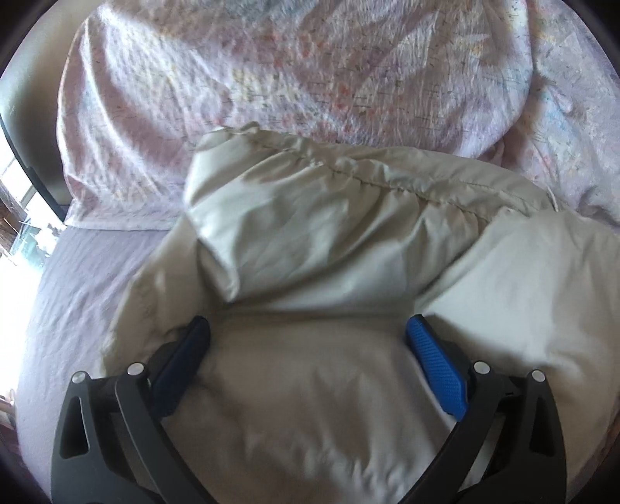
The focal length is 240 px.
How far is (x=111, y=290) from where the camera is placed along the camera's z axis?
168mm

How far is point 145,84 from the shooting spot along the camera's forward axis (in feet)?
0.401

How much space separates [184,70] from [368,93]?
12.7cm

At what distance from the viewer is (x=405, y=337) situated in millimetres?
115

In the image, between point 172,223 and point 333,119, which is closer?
point 333,119

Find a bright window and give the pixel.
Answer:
[23,217]

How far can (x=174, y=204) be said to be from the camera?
7.85 inches

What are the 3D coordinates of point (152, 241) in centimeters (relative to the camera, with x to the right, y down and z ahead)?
(-14.9, -1.1, 19.5)

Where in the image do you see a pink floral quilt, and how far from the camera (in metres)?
(295, 78), 0.115 metres

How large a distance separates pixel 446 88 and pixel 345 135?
0.085 meters

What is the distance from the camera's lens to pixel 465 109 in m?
0.119

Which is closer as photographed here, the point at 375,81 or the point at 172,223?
the point at 375,81

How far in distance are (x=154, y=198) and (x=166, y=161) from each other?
0.050 m

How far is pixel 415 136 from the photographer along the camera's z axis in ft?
0.440

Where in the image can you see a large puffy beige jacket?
(310,240)

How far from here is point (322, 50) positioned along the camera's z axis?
0.348 ft

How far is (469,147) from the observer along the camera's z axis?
0.131 metres

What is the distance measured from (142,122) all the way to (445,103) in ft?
0.786

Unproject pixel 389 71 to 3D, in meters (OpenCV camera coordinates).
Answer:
(0.052, -0.115, 0.112)

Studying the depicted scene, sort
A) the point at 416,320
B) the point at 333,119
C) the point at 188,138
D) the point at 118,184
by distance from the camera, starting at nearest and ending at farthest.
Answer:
the point at 416,320, the point at 333,119, the point at 188,138, the point at 118,184

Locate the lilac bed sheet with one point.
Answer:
(74, 295)
